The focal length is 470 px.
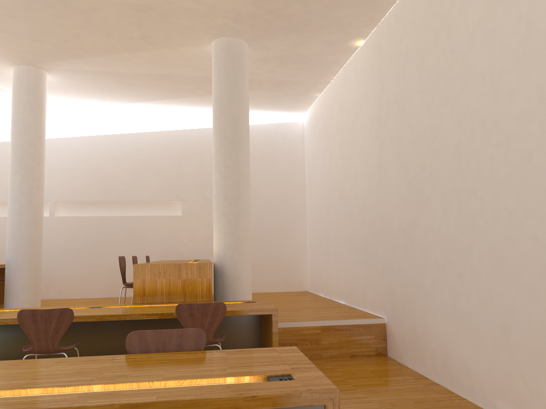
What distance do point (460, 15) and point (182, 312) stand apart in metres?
3.02

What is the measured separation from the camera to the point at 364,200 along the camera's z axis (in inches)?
217

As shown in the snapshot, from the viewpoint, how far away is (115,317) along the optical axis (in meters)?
3.77

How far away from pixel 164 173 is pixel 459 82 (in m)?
5.88

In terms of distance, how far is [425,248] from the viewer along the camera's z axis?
13.1ft

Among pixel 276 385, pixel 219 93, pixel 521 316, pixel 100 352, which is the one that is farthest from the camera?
pixel 219 93

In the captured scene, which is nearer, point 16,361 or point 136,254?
point 16,361

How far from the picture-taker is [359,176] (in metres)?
5.70

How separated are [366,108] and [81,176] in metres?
5.15

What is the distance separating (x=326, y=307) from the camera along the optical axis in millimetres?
5922

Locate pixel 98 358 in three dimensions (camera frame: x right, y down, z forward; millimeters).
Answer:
(-794, 699, 2150)

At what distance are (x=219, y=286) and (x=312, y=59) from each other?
3093mm

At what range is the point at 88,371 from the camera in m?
1.90

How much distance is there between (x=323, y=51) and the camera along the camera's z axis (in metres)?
5.78

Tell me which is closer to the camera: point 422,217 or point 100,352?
point 422,217

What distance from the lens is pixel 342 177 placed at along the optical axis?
6395 millimetres

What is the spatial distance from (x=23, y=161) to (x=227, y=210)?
9.88ft

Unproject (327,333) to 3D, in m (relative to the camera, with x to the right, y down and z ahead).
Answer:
(0.55, 1.30, 4.77)

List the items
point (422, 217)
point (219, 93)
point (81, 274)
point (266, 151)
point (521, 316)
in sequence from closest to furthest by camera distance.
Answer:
point (521, 316), point (422, 217), point (219, 93), point (81, 274), point (266, 151)

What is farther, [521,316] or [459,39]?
[459,39]

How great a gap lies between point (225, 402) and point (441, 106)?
3.00 m

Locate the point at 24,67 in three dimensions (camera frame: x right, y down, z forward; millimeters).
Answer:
(-3327, -1837, 6325)

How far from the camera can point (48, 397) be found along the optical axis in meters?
1.57
